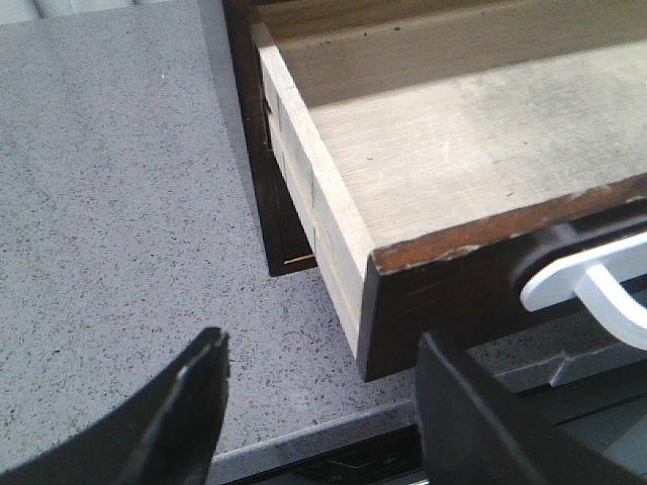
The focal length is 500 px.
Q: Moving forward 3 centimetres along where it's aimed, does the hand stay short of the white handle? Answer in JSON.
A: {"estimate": true}
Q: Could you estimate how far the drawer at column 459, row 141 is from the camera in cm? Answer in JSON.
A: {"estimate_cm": 28.4}
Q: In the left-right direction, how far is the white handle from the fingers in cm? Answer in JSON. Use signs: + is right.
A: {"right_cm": 8.9}
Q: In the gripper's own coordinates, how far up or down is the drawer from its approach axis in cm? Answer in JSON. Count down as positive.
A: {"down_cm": -1.5}
